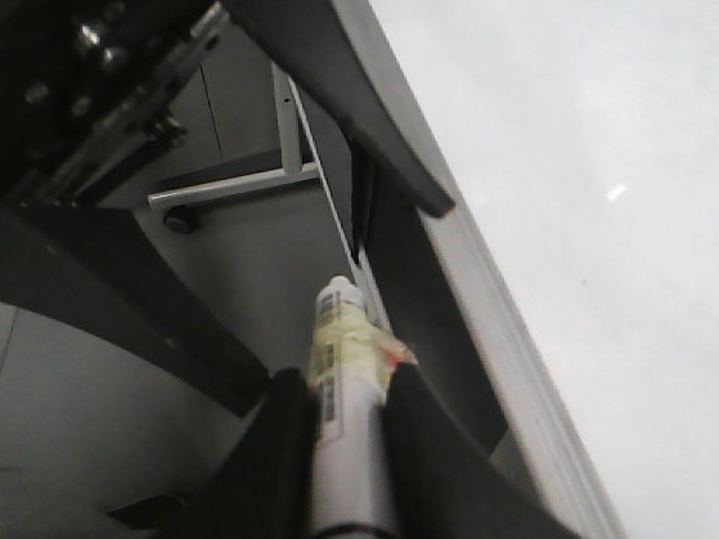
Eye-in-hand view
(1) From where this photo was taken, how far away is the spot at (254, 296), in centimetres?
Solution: 122
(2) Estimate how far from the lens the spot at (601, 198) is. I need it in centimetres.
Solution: 22
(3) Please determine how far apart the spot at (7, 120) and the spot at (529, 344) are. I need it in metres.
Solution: 0.17
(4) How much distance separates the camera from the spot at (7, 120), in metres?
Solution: 0.13
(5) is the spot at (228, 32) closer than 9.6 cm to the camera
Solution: Nope.
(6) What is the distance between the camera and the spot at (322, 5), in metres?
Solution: 0.13
